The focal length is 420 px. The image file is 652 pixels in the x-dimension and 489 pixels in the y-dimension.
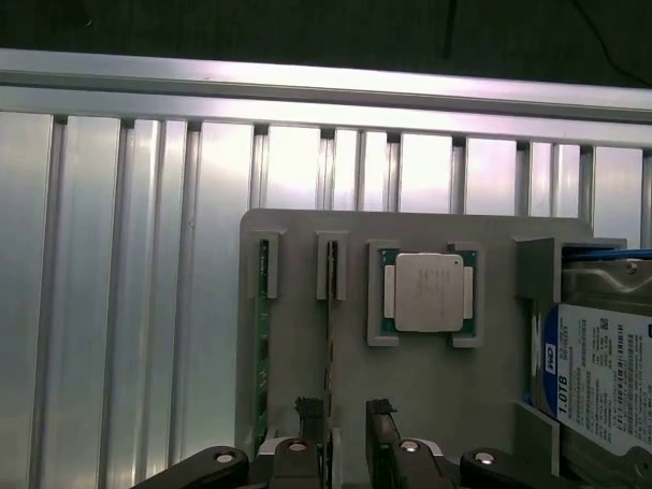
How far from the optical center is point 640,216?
0.260 m

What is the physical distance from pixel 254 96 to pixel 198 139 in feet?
0.139

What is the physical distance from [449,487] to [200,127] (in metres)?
0.234

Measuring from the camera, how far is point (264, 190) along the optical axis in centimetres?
25.2

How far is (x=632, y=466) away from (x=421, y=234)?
0.140 metres

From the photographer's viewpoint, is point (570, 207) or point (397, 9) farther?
point (397, 9)

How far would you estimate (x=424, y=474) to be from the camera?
0.091 metres

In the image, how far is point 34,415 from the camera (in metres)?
0.238

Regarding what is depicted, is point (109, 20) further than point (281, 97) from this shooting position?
Yes

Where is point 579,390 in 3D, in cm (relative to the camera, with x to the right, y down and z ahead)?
(11.7, 6.8, 19.3)

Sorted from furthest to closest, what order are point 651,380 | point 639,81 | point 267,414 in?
point 639,81
point 267,414
point 651,380

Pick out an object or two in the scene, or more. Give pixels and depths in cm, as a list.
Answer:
- grey holder (432,389): 23.9 cm
- square silver processor (430,293): 22.9 cm
- ribbed aluminium table (122,293): 24.5 cm
- hard drive (610,389): 17.4 cm
- ram (330,346): 22.8 cm

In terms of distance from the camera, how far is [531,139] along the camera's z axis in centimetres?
25.9

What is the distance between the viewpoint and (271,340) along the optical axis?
0.238 m

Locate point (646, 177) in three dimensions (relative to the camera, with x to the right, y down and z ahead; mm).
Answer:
(200, -42, 263)

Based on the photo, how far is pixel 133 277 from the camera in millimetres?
246

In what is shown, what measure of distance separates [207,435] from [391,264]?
143mm

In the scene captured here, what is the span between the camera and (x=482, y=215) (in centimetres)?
24.9
